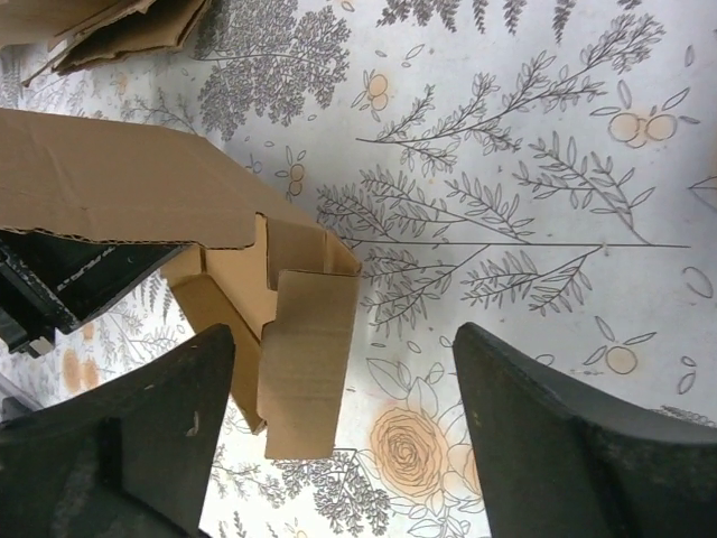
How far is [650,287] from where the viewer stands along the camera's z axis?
0.516 feet

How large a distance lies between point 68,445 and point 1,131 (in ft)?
0.46

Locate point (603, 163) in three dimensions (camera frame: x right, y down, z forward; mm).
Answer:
(83, -36, 165)

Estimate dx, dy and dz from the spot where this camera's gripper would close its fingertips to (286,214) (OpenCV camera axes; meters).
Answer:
(-0.019, -0.037, 0.006)

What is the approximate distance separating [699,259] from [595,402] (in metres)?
0.09

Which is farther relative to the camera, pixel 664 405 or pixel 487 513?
pixel 664 405

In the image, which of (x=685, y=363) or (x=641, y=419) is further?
(x=685, y=363)

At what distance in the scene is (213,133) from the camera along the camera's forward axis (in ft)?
0.97

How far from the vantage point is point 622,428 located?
0.07 meters

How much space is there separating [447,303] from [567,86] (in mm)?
91

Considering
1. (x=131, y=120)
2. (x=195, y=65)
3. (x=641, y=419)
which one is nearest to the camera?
(x=641, y=419)

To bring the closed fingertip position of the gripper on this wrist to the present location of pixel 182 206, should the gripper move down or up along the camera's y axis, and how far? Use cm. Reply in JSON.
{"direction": "up", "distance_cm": 3.7}

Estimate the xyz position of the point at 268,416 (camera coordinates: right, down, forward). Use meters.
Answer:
(-0.031, 0.050, 0.162)

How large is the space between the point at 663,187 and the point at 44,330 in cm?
25.9

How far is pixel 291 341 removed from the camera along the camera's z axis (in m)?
0.15

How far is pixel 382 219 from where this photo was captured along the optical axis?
0.724 ft

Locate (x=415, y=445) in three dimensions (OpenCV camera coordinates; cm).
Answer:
(2.5, 7.8, 21.2)

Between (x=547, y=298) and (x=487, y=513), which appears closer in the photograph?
(x=487, y=513)

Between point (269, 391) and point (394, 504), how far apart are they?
0.10 meters

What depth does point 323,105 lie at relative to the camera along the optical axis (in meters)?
0.24

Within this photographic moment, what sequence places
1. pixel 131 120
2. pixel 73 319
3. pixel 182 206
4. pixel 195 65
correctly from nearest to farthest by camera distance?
pixel 182 206 → pixel 73 319 → pixel 195 65 → pixel 131 120

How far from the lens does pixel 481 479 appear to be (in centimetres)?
12.5

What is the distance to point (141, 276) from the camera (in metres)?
0.25

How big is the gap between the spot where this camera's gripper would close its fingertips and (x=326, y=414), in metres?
0.03

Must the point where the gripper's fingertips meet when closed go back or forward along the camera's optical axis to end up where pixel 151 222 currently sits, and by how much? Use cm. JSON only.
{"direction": "back", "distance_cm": 2.5}

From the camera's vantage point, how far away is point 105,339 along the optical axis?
388mm

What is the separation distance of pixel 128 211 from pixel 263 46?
179 millimetres
